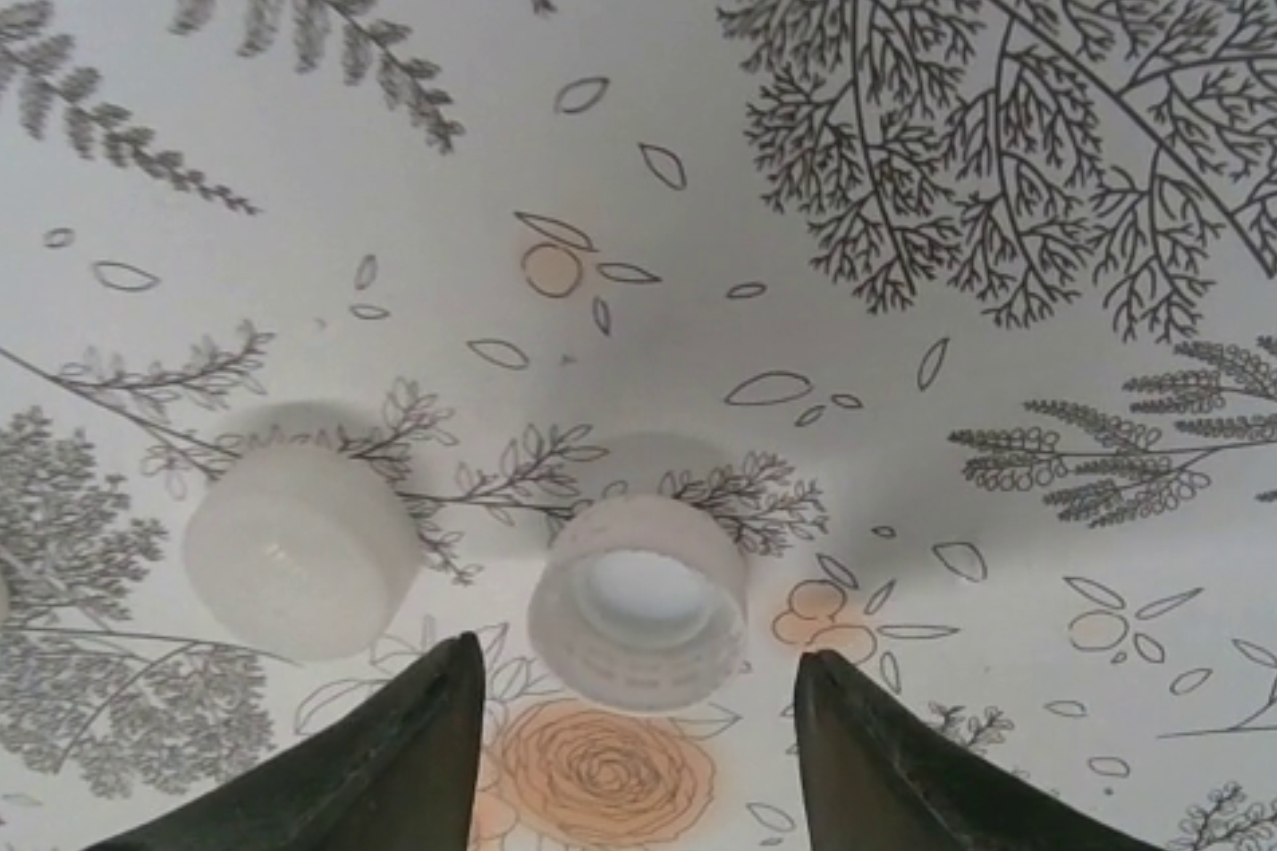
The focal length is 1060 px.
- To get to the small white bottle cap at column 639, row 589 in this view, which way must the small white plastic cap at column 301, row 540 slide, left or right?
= right
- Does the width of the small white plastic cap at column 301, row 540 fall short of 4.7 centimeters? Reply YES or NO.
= YES
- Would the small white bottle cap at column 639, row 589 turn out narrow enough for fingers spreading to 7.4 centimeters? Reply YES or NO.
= YES
